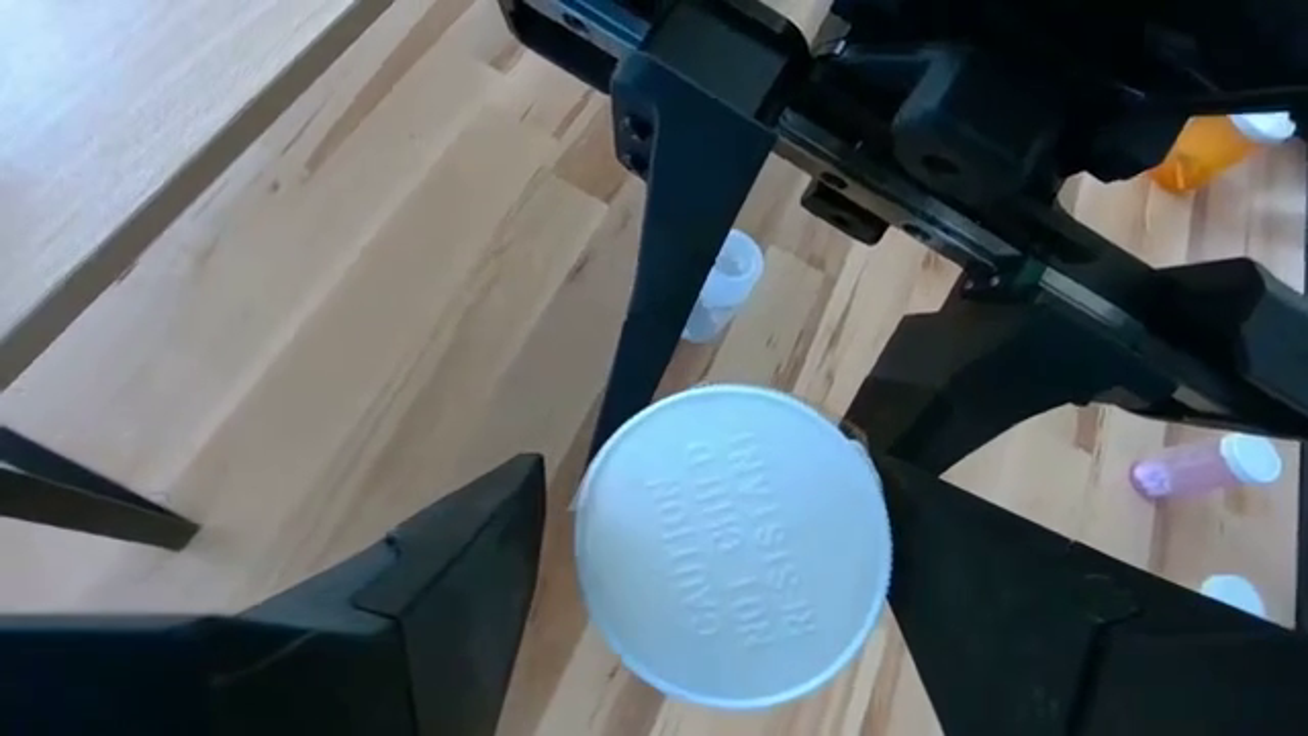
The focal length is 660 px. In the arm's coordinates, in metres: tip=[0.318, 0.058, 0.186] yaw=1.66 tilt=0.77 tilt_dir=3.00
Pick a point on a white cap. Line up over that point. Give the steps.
White cap: pixel (732, 522)
Spot straight below the gripper: (719, 489)
Offset right in the image ≈ -0.002 m
Offset up in the image ≈ -0.007 m
Image right, in the arm's axes = (cos(yaw), sin(yaw)) = (cos(1.66), sin(1.66)) = (-0.089, 0.996)
Image up, in the arm's axes = (-sin(yaw), cos(yaw)) = (-0.996, -0.089)
Move = offset right × image right + offset up × image up = -0.002 × (-0.089, 0.996) + (-0.007) × (-0.996, -0.089) = (0.007, -0.001) m
New position = tip + move = (0.318, 0.058) + (0.007, -0.001) = (0.325, 0.057) m
Length of the move = √(0.007² + (-0.001)²) = 0.007 m
Lined up before moving (within 0.02 m)? 0.007 < 0.02, so yes
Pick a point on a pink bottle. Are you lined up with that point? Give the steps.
Pink bottle: pixel (1196, 469)
Spot straight below the gripper: (719, 489)
Offset right in the image ≈ 0.323 m
Offset up in the image ≈ 0.063 m
Image right, in the arm's axes = (cos(yaw), sin(yaw)) = (cos(1.66), sin(1.66)) = (-0.089, 0.996)
Image up, in the arm's axes = (-sin(yaw), cos(yaw)) = (-0.996, -0.089)
Move = offset right × image right + offset up × image up = 0.323 × (-0.089, 0.996) + 0.063 × (-0.996, -0.089) = (-0.091, 0.316) m
New position = tip + move = (0.318, 0.058) + (-0.091, 0.316) = (0.227, 0.374) m
Length of the move = √((-0.091)² + 0.316²) = 0.329 m
Lined up (within 0.02 m)? 0.329 ≥ 0.02, so no
